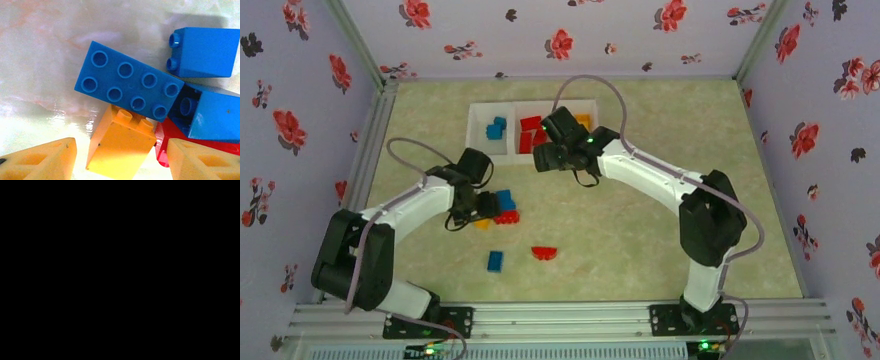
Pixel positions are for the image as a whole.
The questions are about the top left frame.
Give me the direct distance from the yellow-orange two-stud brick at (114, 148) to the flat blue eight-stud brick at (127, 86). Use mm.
~39 mm
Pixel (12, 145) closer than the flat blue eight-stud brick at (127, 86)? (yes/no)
no
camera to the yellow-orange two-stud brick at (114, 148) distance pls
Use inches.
~3.5 in
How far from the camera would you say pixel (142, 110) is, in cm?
~9.6 cm
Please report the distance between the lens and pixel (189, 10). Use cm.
~10.1 cm
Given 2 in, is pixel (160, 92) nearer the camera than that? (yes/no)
no
